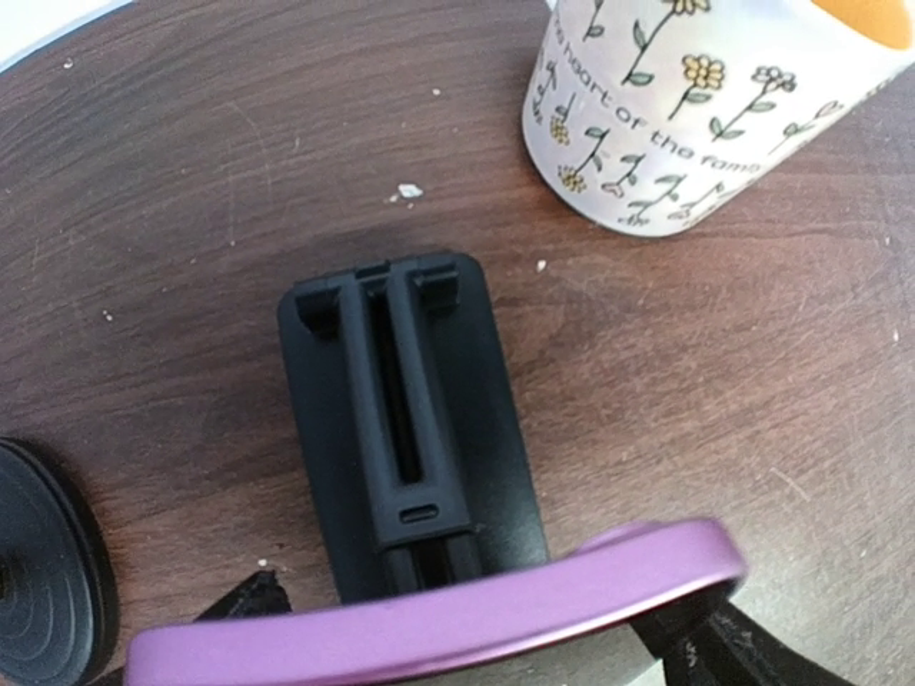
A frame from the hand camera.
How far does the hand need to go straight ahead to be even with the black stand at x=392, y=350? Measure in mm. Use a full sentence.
The along-axis distance from the fingertips to the black stand at x=392, y=350 works out to 57 millimetres.

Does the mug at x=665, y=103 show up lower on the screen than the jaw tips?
No.

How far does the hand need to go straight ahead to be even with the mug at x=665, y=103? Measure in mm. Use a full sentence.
The along-axis distance from the fingertips to the mug at x=665, y=103 works out to 51 millimetres.

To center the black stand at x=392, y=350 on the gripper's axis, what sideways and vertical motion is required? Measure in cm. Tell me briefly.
Shift 2.3 centimetres left and 3.4 centimetres up.

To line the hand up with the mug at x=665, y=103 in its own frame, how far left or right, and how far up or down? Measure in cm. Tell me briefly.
Go 4.5 centimetres right and 10.1 centimetres up.

